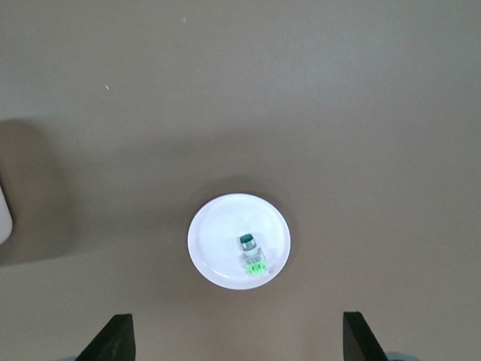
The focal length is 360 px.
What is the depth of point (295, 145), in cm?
61.2
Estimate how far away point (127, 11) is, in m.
0.56
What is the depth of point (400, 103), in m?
0.59
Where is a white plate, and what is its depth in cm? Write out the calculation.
Pixel: (213, 262)
Edge pixels: (187, 241), (290, 241)
Span in the image = 290 - 187 = 103 px
Physical span ≈ 18.7 cm
Distance = focal length × physical span / span in the image = 360 × 18.7 / 103 = 65.4 cm
